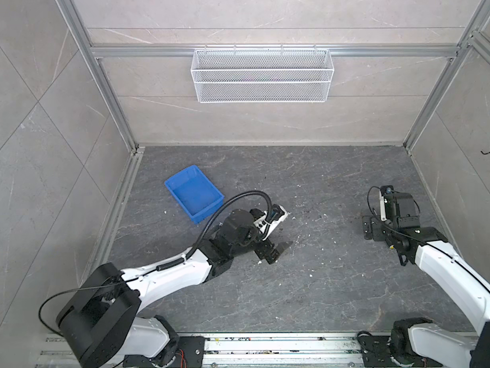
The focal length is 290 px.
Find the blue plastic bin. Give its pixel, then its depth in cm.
(201, 199), 107.6 cm
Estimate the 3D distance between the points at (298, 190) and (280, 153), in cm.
19.7
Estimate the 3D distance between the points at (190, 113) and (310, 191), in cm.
56.0
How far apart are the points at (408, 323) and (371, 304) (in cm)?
17.7
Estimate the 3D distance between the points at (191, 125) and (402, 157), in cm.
88.9
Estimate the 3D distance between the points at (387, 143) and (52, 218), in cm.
126.1
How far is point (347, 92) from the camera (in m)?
1.068
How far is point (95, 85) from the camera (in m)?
1.006
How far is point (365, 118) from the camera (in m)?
1.180
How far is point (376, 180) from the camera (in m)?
1.125
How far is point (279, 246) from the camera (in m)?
0.735
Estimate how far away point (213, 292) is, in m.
0.850
